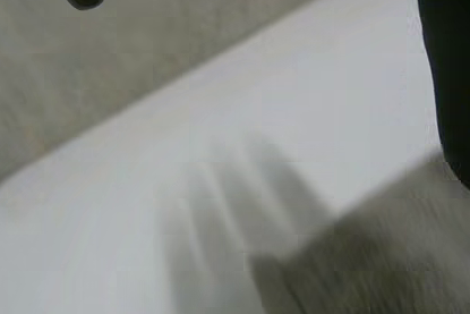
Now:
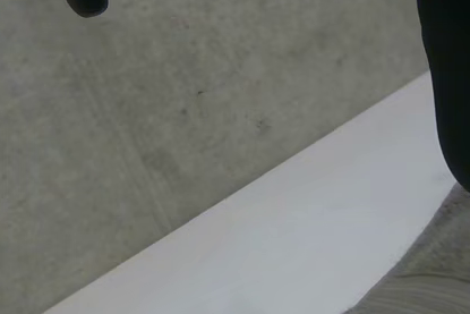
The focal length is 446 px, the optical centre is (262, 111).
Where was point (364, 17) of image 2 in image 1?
out of view
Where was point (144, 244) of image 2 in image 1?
out of view
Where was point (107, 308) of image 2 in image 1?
[310, 35]
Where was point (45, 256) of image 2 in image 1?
out of view
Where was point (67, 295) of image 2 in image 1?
[254, 32]
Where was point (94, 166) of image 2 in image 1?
out of view
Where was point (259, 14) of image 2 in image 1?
out of view
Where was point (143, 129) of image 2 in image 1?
out of view
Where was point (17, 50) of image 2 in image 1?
out of view
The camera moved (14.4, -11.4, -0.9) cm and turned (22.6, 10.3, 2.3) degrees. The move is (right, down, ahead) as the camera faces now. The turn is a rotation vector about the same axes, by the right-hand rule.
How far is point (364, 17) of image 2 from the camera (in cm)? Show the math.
Match in image 1: out of view, so can't triangulate
Estimated depth ≈ 86.8 cm
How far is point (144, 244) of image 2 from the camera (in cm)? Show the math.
Match in image 1: out of view, so can't triangulate
Estimated depth ≈ 64.5 cm
